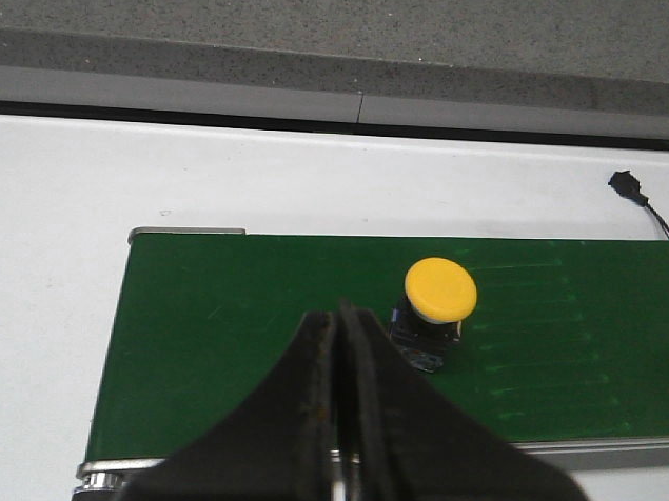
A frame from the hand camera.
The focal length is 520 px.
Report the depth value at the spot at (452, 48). 49.2 cm
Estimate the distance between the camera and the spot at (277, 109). 52.7 cm
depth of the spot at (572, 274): 38.3 cm
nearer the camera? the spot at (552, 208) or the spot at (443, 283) The spot at (443, 283)
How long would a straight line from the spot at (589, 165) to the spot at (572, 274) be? 23.1 cm
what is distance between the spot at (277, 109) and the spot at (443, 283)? 32.5 cm
